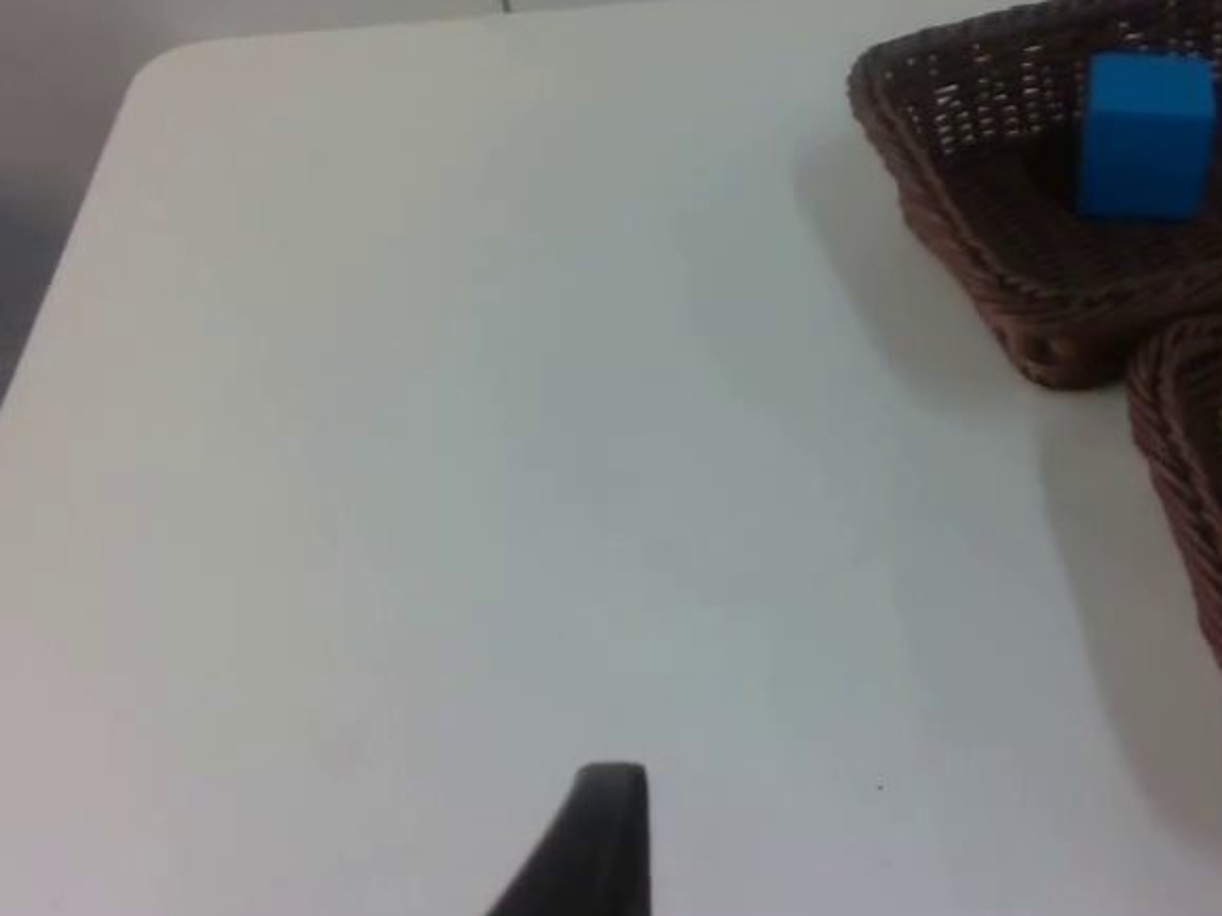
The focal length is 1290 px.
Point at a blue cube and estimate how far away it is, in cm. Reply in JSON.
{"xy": [1151, 102], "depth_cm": 53.1}
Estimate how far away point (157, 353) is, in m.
0.58
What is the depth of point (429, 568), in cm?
49.4
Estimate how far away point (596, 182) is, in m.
0.64
